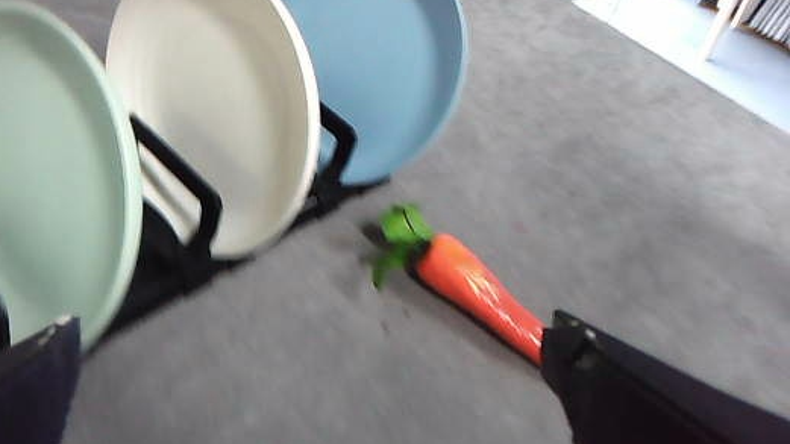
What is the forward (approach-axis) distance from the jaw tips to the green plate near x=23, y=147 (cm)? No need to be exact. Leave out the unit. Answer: 29
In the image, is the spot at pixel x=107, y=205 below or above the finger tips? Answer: above
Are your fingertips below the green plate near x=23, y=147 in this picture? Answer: yes
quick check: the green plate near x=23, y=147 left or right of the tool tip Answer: left
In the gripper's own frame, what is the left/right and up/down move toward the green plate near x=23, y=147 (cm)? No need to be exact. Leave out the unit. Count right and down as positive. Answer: -18, 5
